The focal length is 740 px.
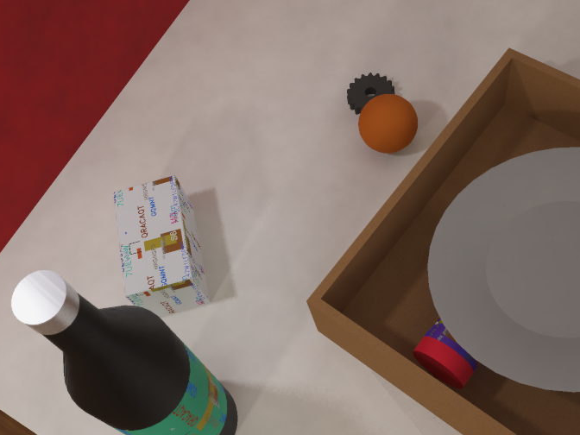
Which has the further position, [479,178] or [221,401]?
[479,178]

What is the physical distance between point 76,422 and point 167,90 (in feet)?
1.20

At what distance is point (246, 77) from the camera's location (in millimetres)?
806

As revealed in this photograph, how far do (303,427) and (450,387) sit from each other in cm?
12.7

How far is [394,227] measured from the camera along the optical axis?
653mm

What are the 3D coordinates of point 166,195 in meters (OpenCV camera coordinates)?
(-0.114, -0.020, 0.678)

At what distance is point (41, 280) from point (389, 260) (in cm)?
37.0

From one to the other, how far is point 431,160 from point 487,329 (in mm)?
152

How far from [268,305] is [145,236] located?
0.13 m

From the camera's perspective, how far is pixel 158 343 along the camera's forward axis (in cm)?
46.4

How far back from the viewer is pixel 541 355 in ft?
1.81

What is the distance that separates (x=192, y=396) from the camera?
1.687ft

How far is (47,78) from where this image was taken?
0.71 meters

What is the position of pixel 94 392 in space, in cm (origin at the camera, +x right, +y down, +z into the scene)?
(-11.9, 10.6, 44.5)

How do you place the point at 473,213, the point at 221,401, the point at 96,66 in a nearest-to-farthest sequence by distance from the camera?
the point at 221,401, the point at 473,213, the point at 96,66

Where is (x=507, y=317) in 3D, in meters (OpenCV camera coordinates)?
(0.169, 0.078, 0.580)

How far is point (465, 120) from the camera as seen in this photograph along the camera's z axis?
0.66 metres

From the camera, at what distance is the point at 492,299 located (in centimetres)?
59.1

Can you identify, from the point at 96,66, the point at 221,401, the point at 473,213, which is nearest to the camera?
the point at 221,401

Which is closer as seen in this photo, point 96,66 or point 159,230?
point 159,230

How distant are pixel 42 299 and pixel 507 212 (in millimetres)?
398

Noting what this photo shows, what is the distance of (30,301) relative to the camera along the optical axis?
0.38m
